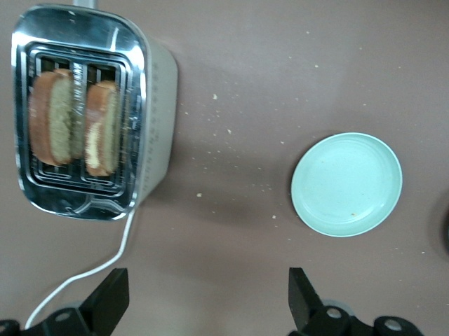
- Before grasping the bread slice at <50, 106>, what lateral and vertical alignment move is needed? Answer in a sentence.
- Slide 16.7 cm left and 11.7 cm up.
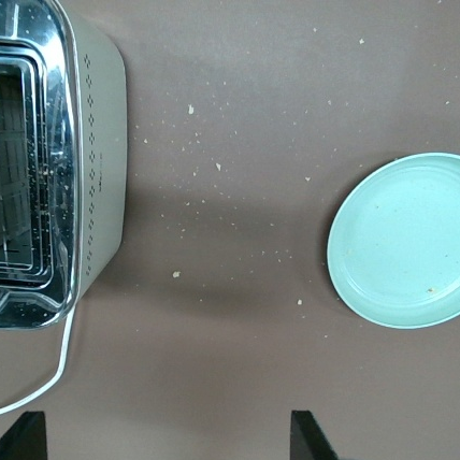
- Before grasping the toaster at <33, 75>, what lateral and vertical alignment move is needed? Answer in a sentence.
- Slide 9.2 cm left and 17.1 cm up.
